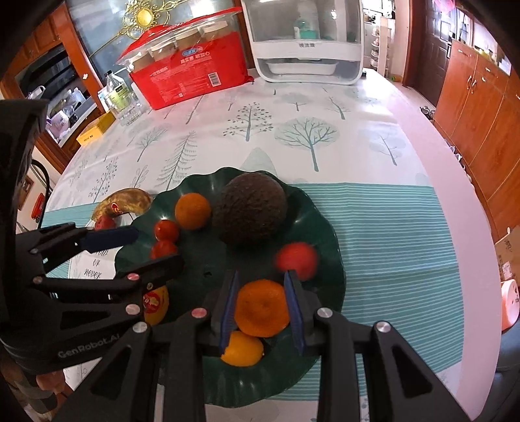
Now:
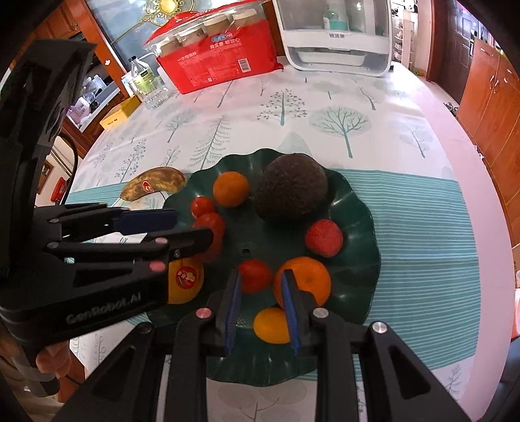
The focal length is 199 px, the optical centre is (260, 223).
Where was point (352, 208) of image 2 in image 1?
[314, 226]
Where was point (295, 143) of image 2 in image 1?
[259, 159]
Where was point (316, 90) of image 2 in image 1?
[283, 102]
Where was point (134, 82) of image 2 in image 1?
[109, 98]
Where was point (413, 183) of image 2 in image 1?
[383, 193]
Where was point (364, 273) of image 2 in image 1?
[329, 294]
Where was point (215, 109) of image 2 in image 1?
[184, 126]
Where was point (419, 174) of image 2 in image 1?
[391, 183]
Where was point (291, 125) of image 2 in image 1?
[256, 140]
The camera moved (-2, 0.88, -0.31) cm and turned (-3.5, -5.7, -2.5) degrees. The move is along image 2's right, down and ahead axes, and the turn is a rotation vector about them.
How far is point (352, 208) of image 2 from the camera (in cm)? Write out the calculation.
In image 1: (314, 226)
Lens distortion: too large to triangulate
Estimated depth ≈ 17.1 cm
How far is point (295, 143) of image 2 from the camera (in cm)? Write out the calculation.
In image 1: (259, 159)
Lens distortion: too large to triangulate
Estimated depth ≈ 25.6 cm
